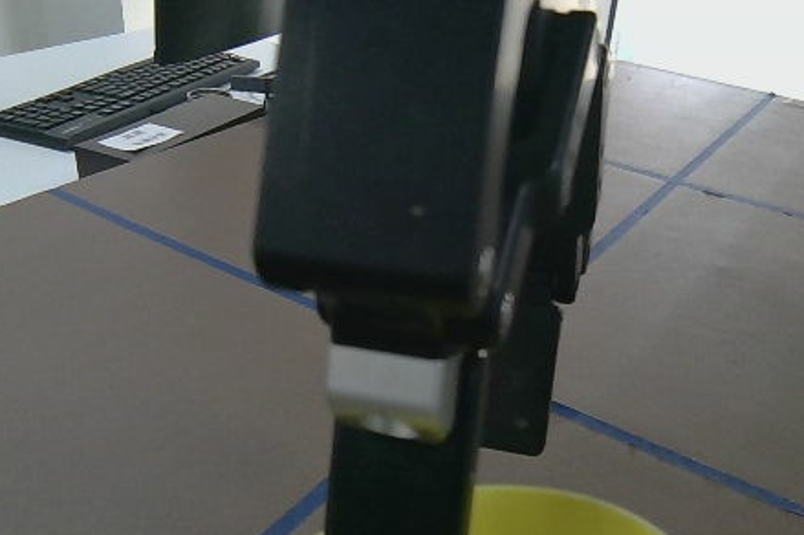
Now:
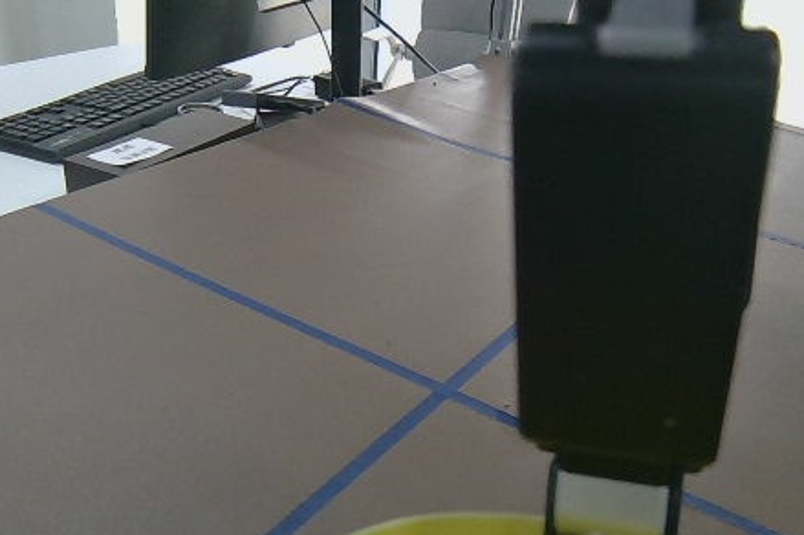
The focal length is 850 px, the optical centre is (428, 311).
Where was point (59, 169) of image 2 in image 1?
[70, 156]
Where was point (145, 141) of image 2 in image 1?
[156, 127]
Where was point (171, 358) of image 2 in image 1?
[188, 339]
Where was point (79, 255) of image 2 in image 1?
[94, 239]
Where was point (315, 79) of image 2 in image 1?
hidden
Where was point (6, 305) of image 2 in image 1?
[23, 289]
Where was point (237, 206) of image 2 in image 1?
[249, 188]
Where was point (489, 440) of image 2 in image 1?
hidden
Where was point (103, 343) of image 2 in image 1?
[120, 326]
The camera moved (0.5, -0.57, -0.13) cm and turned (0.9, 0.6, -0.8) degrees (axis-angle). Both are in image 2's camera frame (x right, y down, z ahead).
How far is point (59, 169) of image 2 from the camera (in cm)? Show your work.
Match in image 1: (70, 156)
Lens distortion: small
With the camera's turn undone = (70, 156) rotated by (-0.9, -0.6, 0.8) degrees = (63, 164)
Disparity in y = 164 − 169 = -5 px, too small to triangulate
Depth by eye ≈ 96.8 cm
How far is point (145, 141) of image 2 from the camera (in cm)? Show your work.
Match in image 1: (156, 127)
Lens distortion: small
With the camera's turn undone = (156, 127) rotated by (-0.9, -0.6, 0.8) degrees = (150, 136)
Disparity in x = 150 − 145 = 5 px, too small to triangulate
Depth by eye ≈ 90.7 cm
